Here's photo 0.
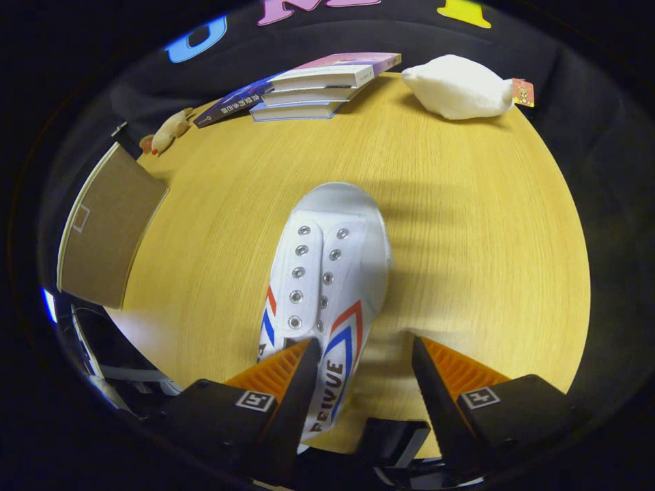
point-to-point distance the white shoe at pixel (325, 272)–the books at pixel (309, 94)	31.3 cm
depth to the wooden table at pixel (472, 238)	17.5 cm
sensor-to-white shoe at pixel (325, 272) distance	15.7 cm
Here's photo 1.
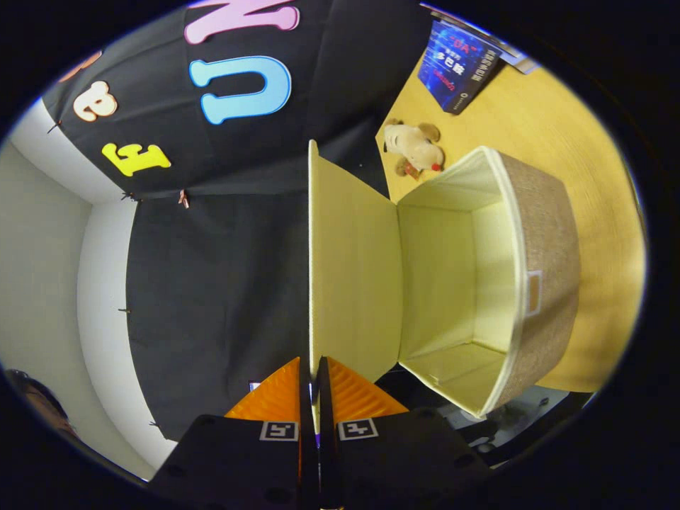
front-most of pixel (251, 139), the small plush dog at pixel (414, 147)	the small plush dog at pixel (414, 147)
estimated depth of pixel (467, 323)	31.2 cm
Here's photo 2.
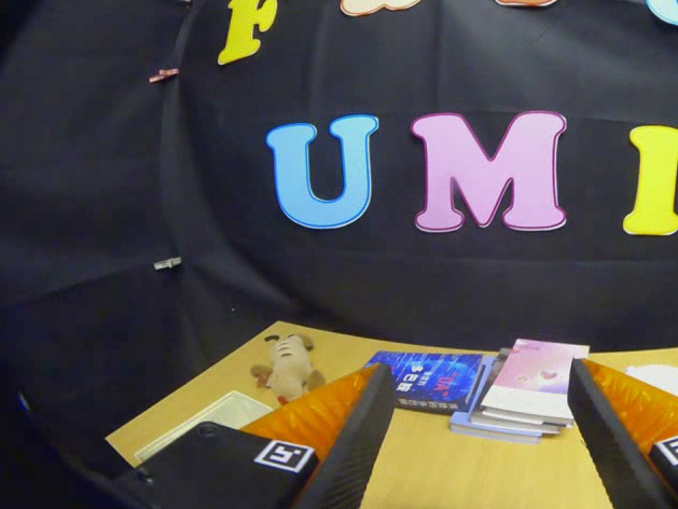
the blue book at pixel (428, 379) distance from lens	63.1 cm
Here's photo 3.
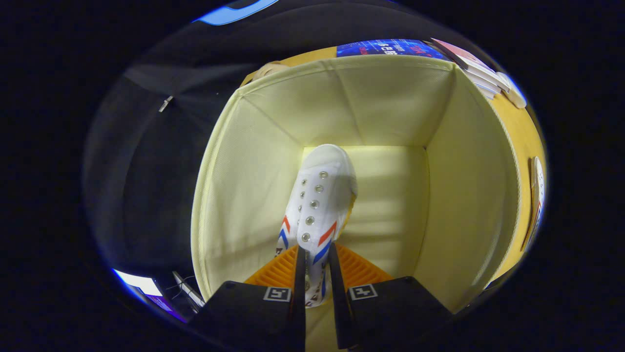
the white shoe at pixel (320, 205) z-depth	13.2 cm
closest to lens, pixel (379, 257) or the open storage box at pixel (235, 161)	the open storage box at pixel (235, 161)
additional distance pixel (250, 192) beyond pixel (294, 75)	6.0 cm
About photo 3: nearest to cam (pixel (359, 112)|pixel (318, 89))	pixel (318, 89)
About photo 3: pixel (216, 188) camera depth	11.6 cm
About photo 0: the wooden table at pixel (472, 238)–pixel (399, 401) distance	17.9 cm
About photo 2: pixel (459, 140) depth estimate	71.7 cm
